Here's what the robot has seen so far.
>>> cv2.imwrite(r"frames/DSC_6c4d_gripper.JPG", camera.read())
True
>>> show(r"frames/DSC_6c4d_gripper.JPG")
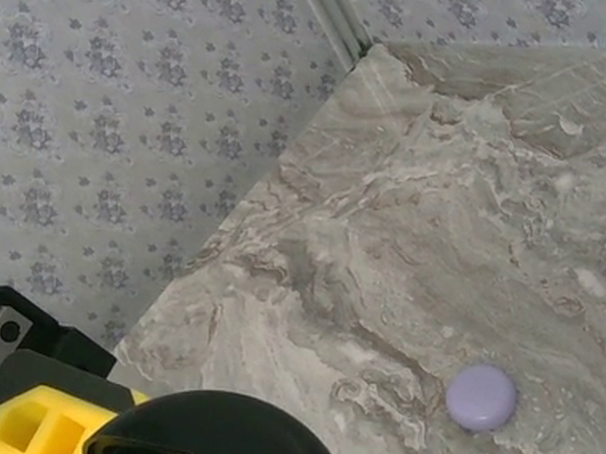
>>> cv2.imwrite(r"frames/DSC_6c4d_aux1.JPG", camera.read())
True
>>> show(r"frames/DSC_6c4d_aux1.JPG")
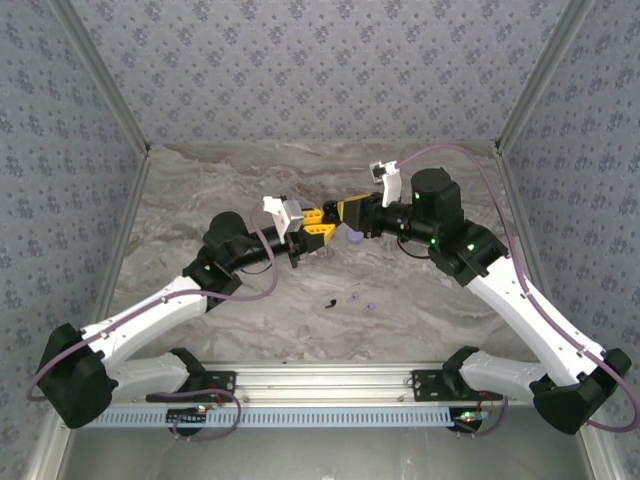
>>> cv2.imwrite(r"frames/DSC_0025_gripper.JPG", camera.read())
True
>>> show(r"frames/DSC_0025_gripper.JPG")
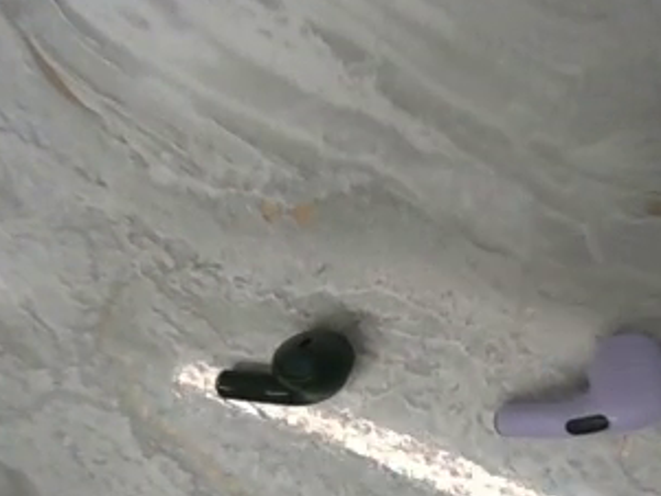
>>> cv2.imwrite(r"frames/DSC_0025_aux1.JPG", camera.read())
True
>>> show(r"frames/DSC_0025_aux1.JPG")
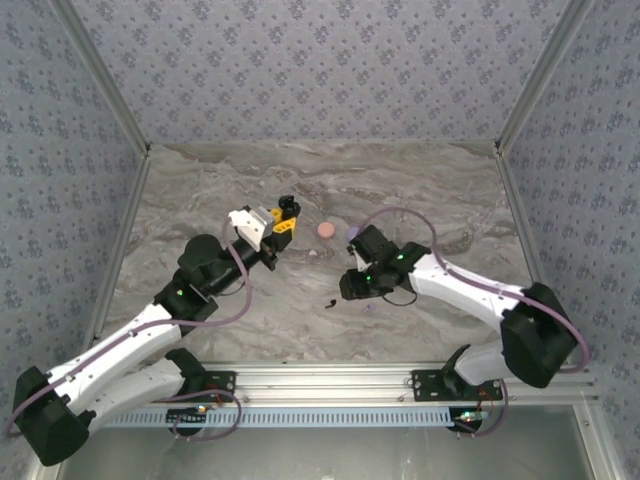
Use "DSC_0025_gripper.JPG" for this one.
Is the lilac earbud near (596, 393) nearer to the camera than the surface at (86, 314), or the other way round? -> The lilac earbud near (596, 393).
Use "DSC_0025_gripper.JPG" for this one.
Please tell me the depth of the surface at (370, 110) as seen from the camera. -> 16.2 cm.
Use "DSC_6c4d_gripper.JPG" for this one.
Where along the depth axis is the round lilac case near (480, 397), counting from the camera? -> 44.7 cm.
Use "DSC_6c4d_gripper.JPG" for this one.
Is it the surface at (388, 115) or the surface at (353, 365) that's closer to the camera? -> The surface at (353, 365).
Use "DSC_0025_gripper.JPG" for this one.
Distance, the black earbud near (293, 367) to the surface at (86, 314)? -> 5.9 cm.
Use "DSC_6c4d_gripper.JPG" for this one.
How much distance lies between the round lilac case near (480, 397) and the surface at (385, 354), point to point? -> 10.5 cm.
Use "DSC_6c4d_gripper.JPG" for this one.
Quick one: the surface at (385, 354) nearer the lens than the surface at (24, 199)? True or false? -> True.
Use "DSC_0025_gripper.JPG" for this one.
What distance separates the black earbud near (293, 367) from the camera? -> 15.9 cm.
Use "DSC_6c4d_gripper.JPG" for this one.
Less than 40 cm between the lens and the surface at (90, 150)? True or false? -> False.
